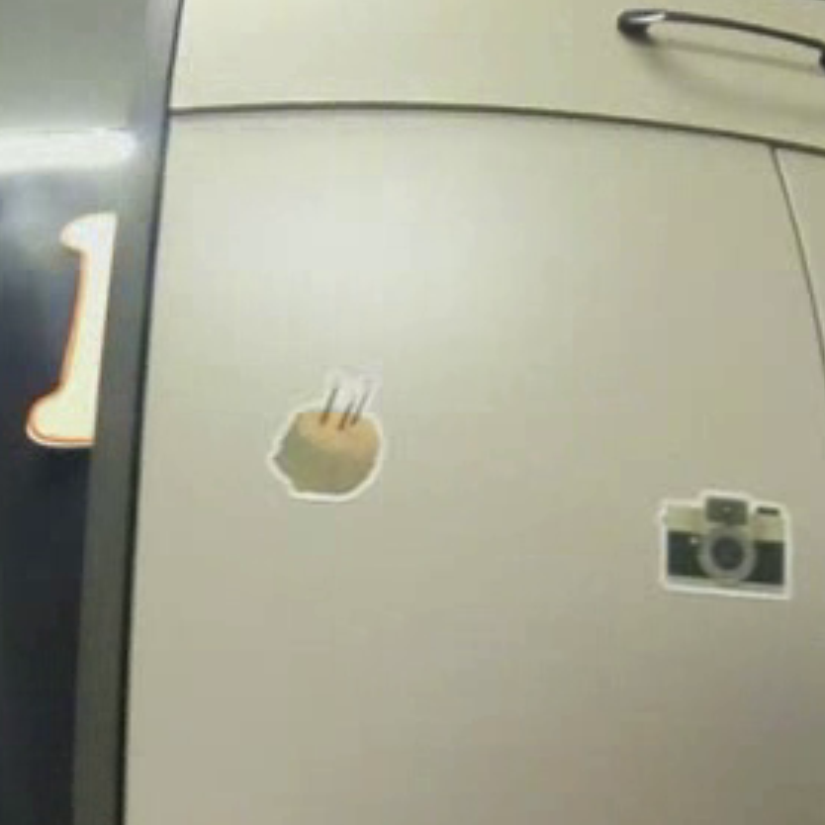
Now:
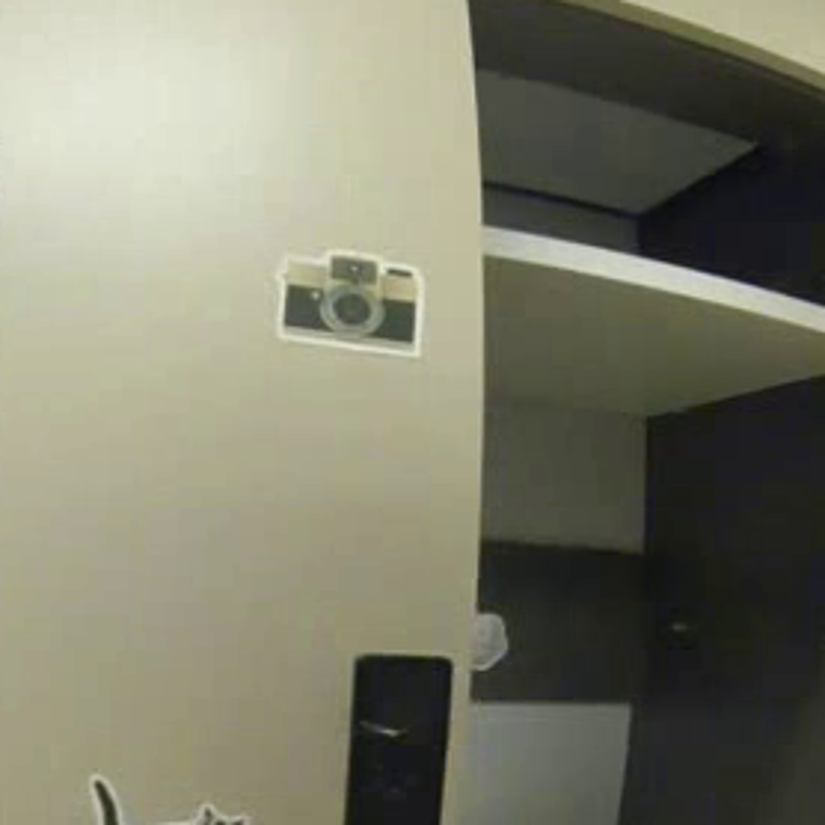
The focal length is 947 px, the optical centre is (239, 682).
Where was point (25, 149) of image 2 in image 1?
[399, 381]
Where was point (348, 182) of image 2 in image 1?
[709, 412]
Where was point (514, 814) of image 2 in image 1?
out of view
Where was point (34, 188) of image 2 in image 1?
[414, 425]
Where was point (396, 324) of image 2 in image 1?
[767, 567]
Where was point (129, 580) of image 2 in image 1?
[533, 824]
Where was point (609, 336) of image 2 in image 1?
out of view
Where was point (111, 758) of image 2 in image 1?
out of view
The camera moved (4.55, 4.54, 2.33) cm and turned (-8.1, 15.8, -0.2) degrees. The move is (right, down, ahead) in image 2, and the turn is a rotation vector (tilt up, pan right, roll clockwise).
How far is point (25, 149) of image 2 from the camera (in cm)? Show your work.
Match in image 1: (399, 381)
Lens distortion: too large to triangulate
Depth ≈ 26.8 cm
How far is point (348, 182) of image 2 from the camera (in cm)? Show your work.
Match in image 1: (709, 412)
Lens distortion: too large to triangulate
Depth ≈ 28.7 cm
